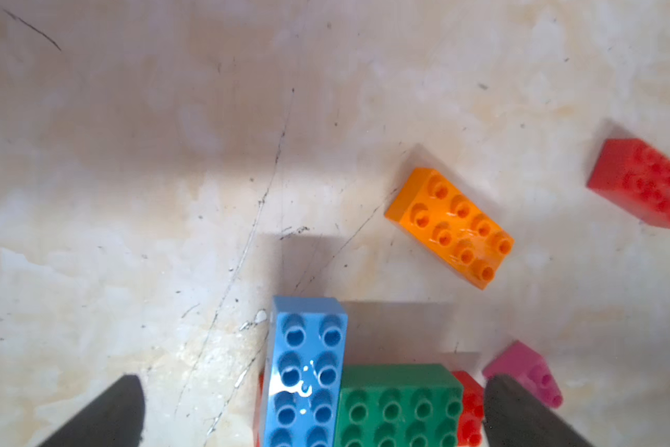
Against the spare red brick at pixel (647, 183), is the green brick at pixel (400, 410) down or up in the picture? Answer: down
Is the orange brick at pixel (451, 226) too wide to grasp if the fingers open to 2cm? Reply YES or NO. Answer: YES
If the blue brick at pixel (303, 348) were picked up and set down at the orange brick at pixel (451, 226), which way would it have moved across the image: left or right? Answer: right
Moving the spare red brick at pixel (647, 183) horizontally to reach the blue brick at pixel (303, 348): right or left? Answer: left
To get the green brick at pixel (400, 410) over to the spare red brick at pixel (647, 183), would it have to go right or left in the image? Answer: right
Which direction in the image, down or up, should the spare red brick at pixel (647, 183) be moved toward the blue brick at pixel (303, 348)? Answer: down
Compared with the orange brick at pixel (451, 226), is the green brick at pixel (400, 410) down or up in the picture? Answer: down
